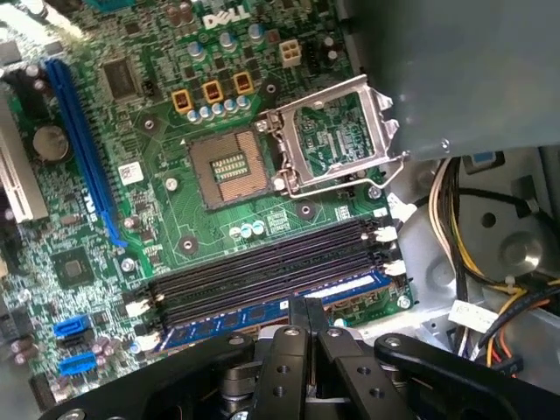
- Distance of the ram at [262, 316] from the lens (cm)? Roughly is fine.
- About 19 cm.
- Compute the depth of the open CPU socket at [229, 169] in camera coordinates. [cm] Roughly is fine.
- About 21 cm.
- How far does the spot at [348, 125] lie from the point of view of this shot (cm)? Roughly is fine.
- About 21 cm.
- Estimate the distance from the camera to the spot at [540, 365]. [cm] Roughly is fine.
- About 19 cm.
